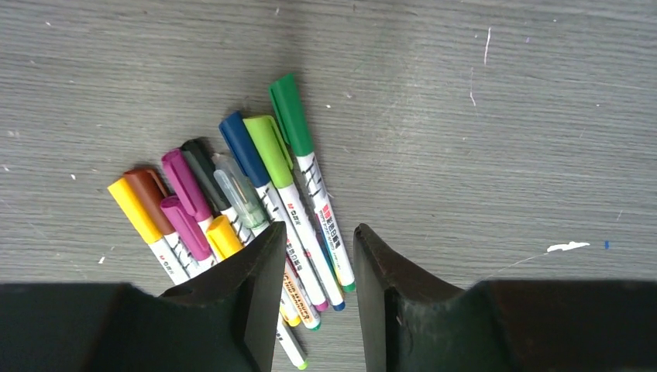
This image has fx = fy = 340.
* **breadth of the green cap at (283, 92):** 14 mm.
* **the green cap at (283, 92) length estimate:** 40 mm.
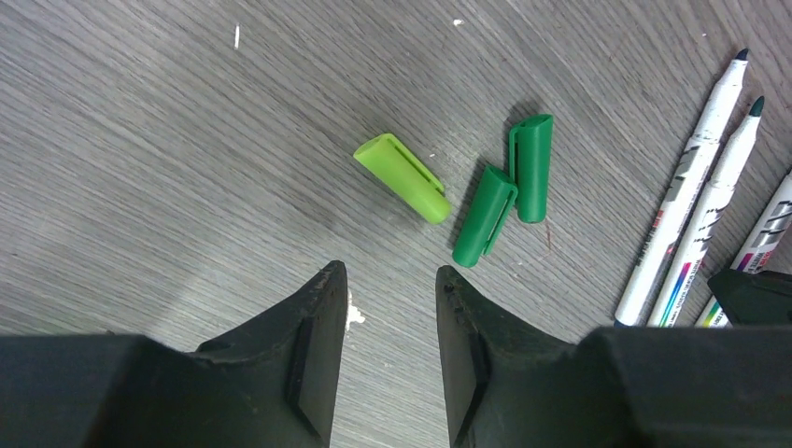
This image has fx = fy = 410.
* **breadth of the light-green pen cap at (383, 154):** 14 mm.
* **the light-green pen cap at (383, 154) length estimate:** 40 mm.
